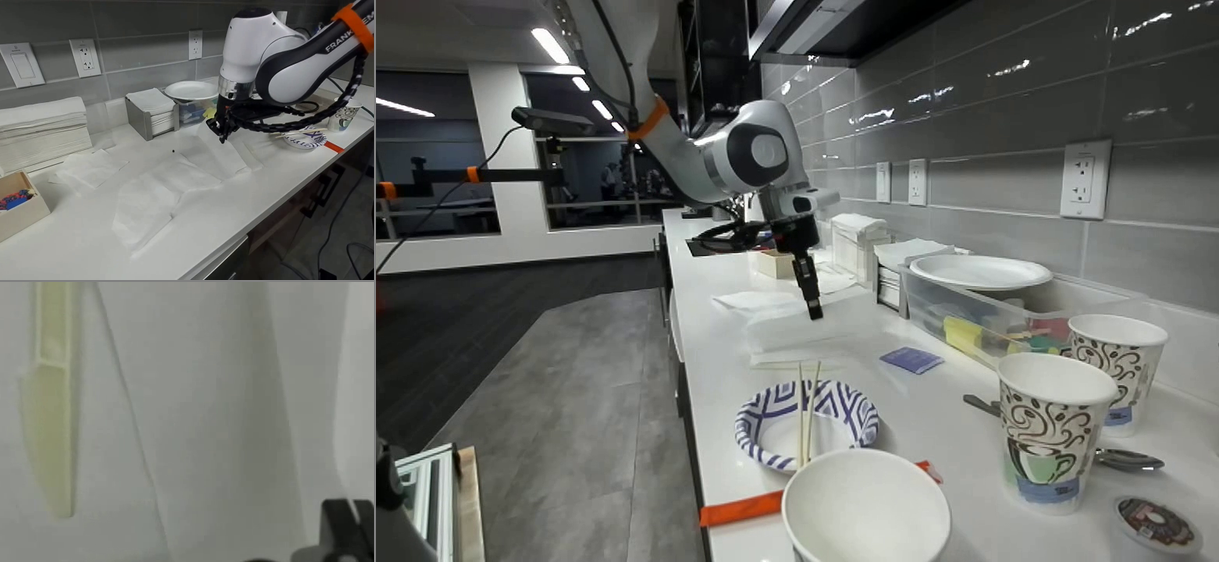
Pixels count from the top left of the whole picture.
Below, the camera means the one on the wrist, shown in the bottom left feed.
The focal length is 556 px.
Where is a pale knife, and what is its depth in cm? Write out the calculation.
Pixel: (53, 397)
Edges: (32, 362), (78, 362)
Apparent size = 78 − 32 = 46 px
Physical size ≈ 1.6 cm
Distance from the camera = focal length × physical size ÷ apparent size = 556 × 1.6 ÷ 46 = 19.3 cm
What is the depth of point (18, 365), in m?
0.194
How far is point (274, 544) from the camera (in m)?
0.235
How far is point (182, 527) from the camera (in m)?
0.232
